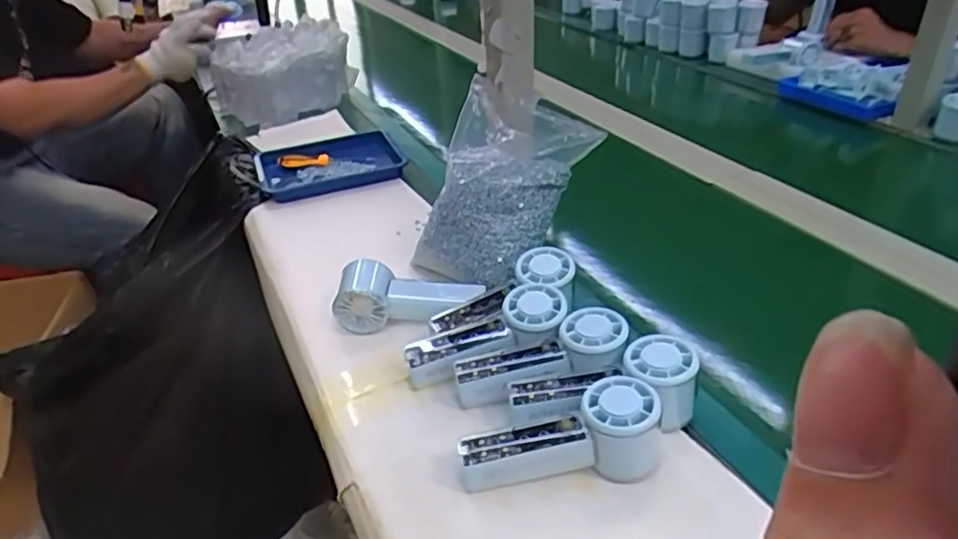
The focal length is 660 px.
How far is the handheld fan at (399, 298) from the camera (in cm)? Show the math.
Endpoints: (346, 265), (478, 296)
Real size ≈ 13.9 cm
Size in the image = √((478 - 346)² + (296 - 265)²) = 136 px
Depth = focal length × real size / size in the image = 660 × 13.9 / 136 = 67.5 cm
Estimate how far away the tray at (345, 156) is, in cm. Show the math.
Endpoints: (259, 181), (400, 153)
Real size ≈ 22.1 cm
Size in the image = √((400 - 259)² + (181 - 153)²) = 144 px
Depth = focal length × real size / size in the image = 660 × 22.1 / 144 = 101.3 cm
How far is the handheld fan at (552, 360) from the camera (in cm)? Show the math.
Endpoints: (456, 380), (629, 328)
Real size ≈ 15.4 cm
Size in the image = √((629 - 456)² + (380 - 328)²) = 181 px
Depth = focal length × real size / size in the image = 660 × 15.4 / 181 = 56.2 cm
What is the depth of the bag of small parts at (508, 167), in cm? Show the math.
Endpoints: (533, 94), (461, 281)
Real size ≈ 21.2 cm
Size in the image = √((533 - 461)² + (281 - 94)²) = 200 px
Depth = focal length × real size / size in the image = 660 × 21.2 / 200 = 70.0 cm
